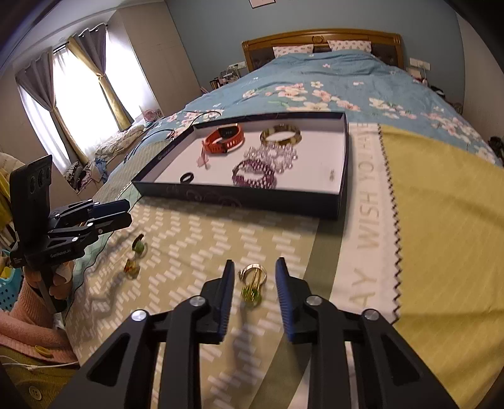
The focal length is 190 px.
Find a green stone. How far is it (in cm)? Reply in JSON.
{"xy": [252, 283], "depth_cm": 14.1}
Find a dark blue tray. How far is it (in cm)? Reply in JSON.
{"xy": [239, 197], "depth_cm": 18.4}
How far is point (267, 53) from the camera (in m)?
1.587
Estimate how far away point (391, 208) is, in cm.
14.7
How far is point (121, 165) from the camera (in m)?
0.905
